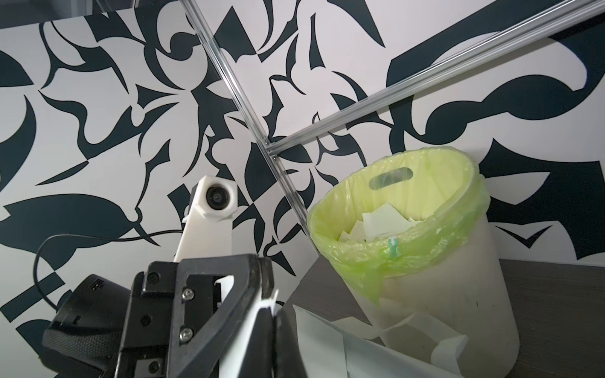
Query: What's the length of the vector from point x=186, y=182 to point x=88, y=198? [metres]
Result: 0.23
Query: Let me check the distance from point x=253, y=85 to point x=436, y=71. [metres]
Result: 0.53
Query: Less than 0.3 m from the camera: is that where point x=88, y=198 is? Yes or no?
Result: No
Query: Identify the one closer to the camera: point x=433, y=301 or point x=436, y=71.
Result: point x=433, y=301
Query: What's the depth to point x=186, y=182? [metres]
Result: 0.70
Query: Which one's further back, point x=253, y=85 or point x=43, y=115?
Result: point x=253, y=85
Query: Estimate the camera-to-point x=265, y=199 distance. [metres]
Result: 0.88
